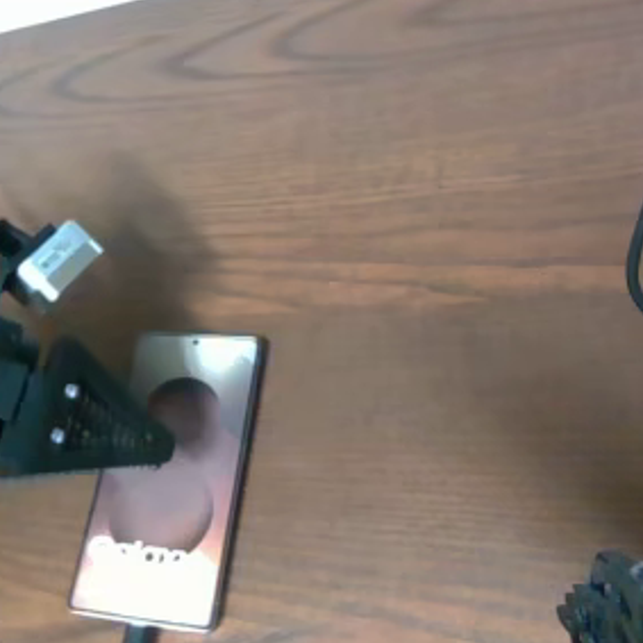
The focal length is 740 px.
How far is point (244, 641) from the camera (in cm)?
35.1
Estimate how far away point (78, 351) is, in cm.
33.4
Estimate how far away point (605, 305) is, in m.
0.375
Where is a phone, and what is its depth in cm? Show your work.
Location: (162, 510)
Endpoints: (141, 622), (194, 334)
Size in the image = √((194 - 141)² + (622 - 334)²) = 293 px
True size ≈ 16.8 cm
Distance from the camera = focal length · true size / size in the image = 740 · 16.8 / 293 = 42.4 cm
